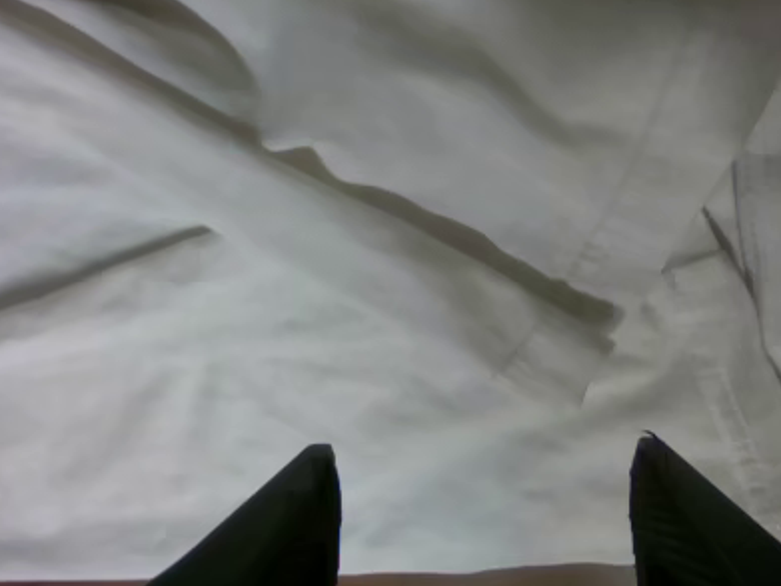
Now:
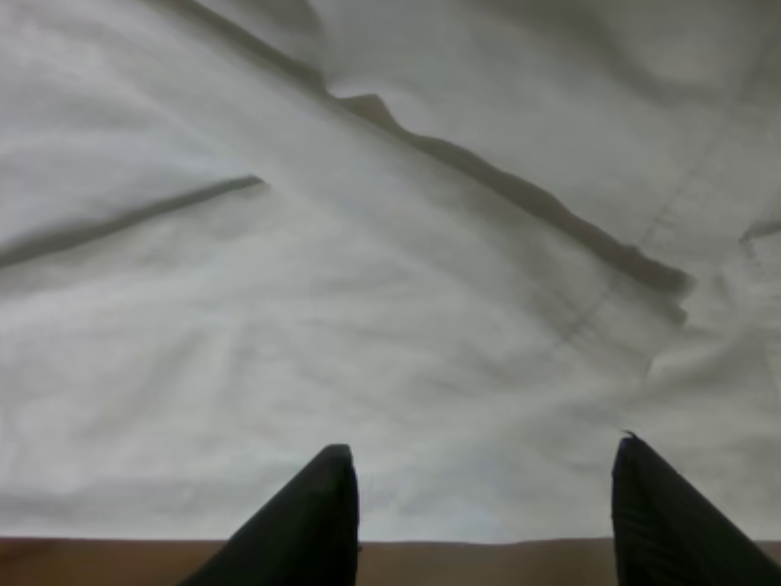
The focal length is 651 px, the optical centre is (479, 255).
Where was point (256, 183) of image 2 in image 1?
[208, 232]
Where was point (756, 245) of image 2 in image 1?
[676, 275]
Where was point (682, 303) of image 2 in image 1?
[610, 333]
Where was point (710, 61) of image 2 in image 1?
[616, 104]
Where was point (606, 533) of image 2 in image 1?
[567, 559]
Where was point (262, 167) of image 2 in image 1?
[212, 218]
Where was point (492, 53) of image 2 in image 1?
[414, 104]
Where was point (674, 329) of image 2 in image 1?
[602, 358]
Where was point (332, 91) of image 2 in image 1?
[268, 145]
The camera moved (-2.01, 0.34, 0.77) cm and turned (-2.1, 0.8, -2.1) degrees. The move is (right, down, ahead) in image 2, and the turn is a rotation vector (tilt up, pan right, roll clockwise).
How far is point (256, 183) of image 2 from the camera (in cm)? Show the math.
In image 1: (208, 232)
Lens distortion: small
Without the rotation = (208, 232) rotated by (2.1, -0.8, 2.1) degrees = (198, 198)
Shift in x = 198 - 256 = -58 px
Pixels from centre = 198 - 479 = -281 px
Depth = (focal length * move right - pixels from centre * move ahead) / shift = (651 * (-2.01) - (-281) * 0.77) / (-58) = (-1308.51 - (-216.37)) / (-58) = -1092.14 / (-58) = 18.8 cm
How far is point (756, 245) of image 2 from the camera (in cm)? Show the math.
In image 1: (676, 275)
Lens distortion: small
Without the rotation = (676, 275) rotated by (2.1, -0.8, 2.1) degrees = (666, 258)
Shift in x = 666 - 756 = -90 px
Pixels from centre = 666 - 479 = 187 px
Depth = (focal length * move right - pixels from centre * move ahead) / shift = (651 * (-2.01) - 187 * 0.77) / (-90) = (-1308.51 - 143.99) / (-90) = -1452.5 / (-90) = 16.1 cm
